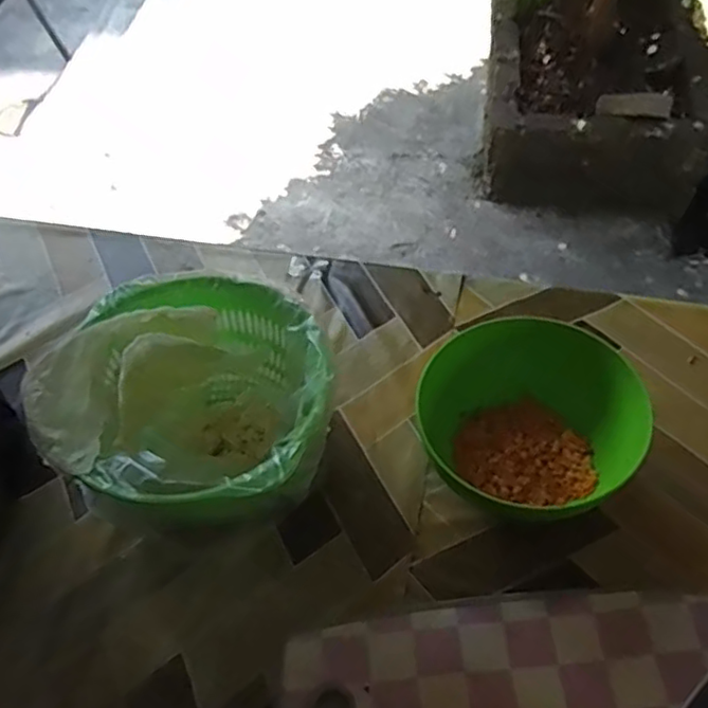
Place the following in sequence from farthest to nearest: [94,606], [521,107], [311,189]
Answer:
[311,189], [521,107], [94,606]

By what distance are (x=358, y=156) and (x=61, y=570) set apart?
84.69 inches

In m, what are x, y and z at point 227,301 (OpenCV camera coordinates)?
(-0.111, -0.045, 0.605)

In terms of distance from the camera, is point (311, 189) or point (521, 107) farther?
point (311, 189)

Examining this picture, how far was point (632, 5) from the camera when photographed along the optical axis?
2.387m

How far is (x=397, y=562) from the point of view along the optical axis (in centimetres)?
56.1

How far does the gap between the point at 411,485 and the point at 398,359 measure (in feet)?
0.472

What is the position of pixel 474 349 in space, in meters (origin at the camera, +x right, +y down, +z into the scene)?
(0.108, -0.003, 0.607)

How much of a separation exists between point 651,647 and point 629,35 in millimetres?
2359

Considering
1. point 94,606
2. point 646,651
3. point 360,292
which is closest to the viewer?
point 646,651

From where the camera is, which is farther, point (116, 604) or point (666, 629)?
point (116, 604)

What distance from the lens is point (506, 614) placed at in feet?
1.696

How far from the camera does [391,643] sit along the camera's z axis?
511mm

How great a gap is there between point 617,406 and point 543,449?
0.239 feet

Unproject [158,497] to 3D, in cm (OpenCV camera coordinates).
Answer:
(-14.0, 10.3, 47.9)

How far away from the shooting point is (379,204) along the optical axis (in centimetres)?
235.3

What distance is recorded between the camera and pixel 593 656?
1.613 feet

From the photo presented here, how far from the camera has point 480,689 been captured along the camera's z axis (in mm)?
482

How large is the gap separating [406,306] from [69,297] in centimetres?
37.5

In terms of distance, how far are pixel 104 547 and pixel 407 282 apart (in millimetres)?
414

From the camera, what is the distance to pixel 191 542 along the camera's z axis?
1.876 ft

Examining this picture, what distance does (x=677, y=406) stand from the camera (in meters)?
0.641

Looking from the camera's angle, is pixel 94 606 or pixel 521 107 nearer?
pixel 94 606
